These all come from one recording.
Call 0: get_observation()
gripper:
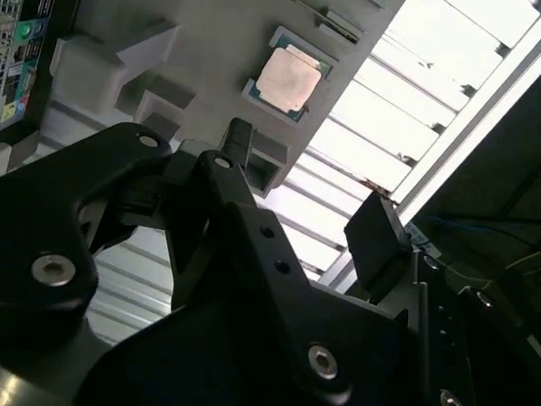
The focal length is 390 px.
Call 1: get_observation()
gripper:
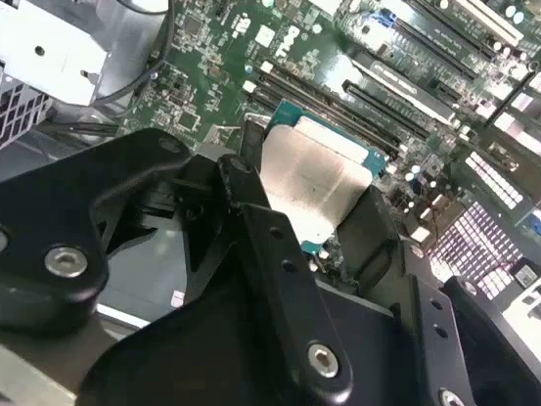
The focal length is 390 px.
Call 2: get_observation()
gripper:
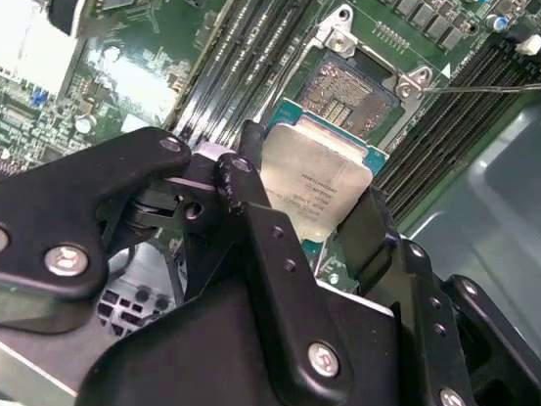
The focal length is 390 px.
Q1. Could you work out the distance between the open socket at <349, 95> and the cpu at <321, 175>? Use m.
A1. 0.092 metres

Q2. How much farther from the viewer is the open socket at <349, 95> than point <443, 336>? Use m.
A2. 0.132 metres

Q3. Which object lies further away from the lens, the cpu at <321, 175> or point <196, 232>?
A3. The cpu at <321, 175>

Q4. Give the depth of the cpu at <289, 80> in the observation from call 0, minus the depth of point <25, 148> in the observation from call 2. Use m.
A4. 0.067 metres

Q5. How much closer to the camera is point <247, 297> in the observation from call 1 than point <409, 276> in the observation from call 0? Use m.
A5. 0.031 metres

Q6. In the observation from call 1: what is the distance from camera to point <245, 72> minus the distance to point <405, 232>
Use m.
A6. -0.061 metres

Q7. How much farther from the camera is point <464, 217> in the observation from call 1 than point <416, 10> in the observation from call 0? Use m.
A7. 0.054 metres

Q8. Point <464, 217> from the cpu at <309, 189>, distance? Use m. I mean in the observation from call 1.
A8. 0.264 metres

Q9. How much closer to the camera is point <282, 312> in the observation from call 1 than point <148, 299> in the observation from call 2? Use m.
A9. 0.249 metres

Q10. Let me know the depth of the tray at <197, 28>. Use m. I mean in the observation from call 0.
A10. 0.304 metres

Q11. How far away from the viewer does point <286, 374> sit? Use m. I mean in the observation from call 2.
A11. 0.060 metres

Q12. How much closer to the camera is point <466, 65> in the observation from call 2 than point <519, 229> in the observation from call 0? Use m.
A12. 1.113 metres

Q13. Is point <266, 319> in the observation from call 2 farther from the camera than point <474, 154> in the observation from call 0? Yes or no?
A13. No

